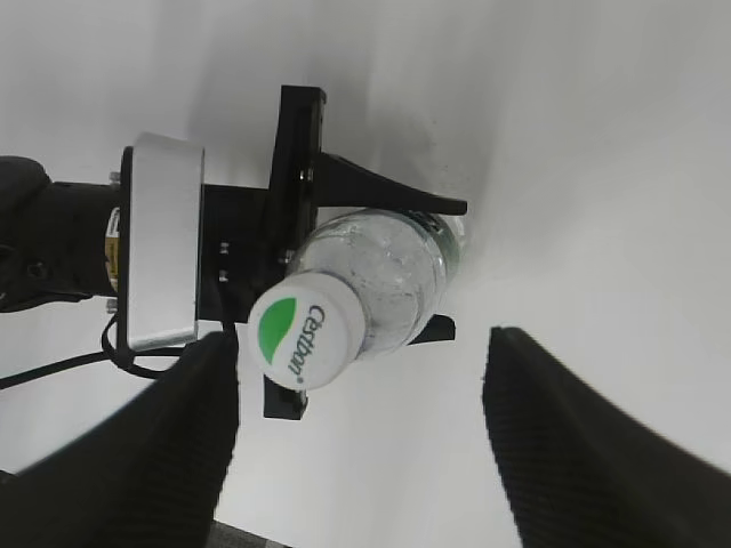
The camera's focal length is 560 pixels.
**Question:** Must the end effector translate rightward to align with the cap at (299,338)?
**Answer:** No

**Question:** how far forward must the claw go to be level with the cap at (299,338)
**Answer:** The cap at (299,338) is 2.2 cm ahead.

